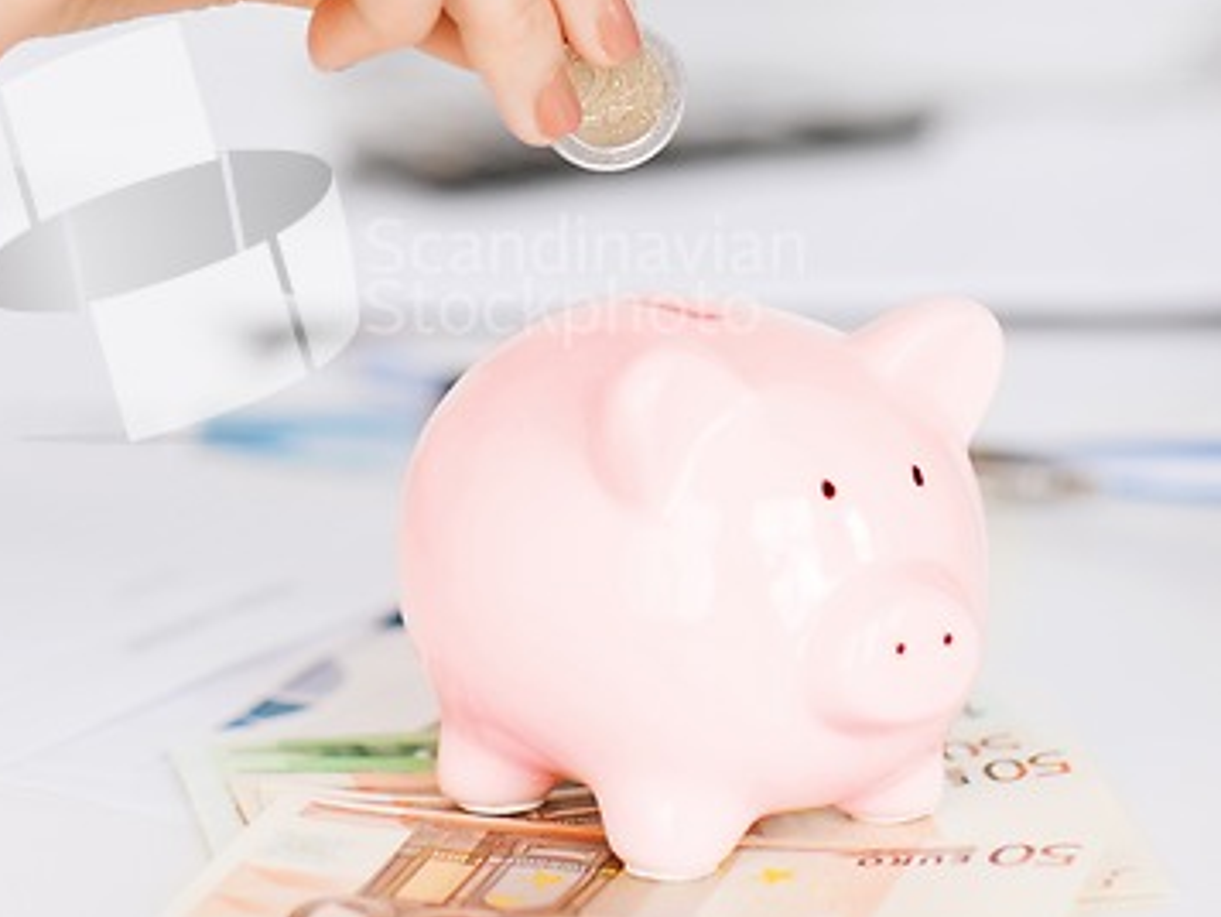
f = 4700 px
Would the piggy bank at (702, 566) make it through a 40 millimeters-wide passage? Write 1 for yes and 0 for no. 0
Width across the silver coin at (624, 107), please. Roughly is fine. Roughly 25 millimeters
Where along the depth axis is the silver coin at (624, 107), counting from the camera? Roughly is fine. Roughly 779 millimeters
